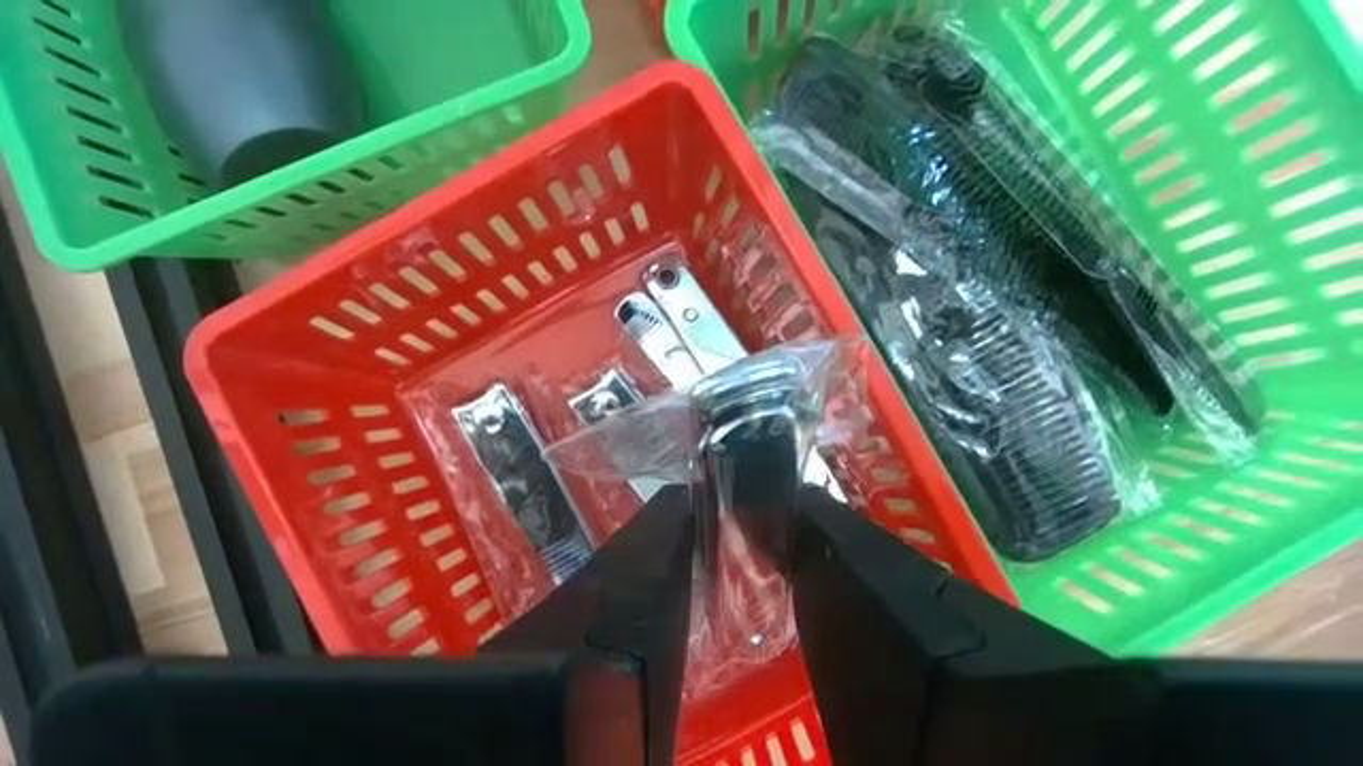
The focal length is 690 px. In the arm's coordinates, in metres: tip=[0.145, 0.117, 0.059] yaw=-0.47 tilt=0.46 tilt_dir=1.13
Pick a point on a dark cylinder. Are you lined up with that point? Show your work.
Dark cylinder: at (235, 86)
Where the gripper would land: (731, 493)
Gap right in the picture ≈ -0.107 m
Gap up in the picture ≈ 0.088 m
Picture right, in the arm's axes = (cos(yaw), sin(yaw)) = (cos(-0.47), sin(-0.47)) = (0.892, -0.453)
Picture up, in the arm's axes = (-sin(yaw), cos(yaw)) = (0.453, 0.892)
Move = gap right × picture right + gap up × picture up = -0.107 × (0.892, -0.453) + 0.088 × (0.453, 0.892) = (-0.056, 0.127) m
Target = tip + move = (0.145, 0.117) + (-0.056, 0.127) = (0.089, 0.244) m
Length of the move = √((-0.056)² + 0.127²) = 0.139 m
Lined up (within 0.02 m)? 0.139 ≥ 0.02, so no
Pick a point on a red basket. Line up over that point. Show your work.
Red basket: at (320, 362)
Where the gripper would land: (731, 493)
Gap right in the picture ≈ -0.094 m
Gap up in the picture ≈ 0.030 m
Picture right, in the arm's axes = (cos(yaw), sin(yaw)) = (cos(-0.47), sin(-0.47)) = (0.892, -0.453)
Picture up, in the arm's axes = (-sin(yaw), cos(yaw)) = (0.453, 0.892)
Move = gap right × picture right + gap up × picture up = -0.094 × (0.892, -0.453) + 0.030 × (0.453, 0.892) = (-0.070, 0.069) m
Target = tip + move = (0.145, 0.117) + (-0.070, 0.069) = (0.075, 0.186) m
Length of the move = √((-0.070)² + 0.069²) = 0.098 m
Lined up to begin with (within 0.02 m)? 0.098 ≥ 0.02, so no
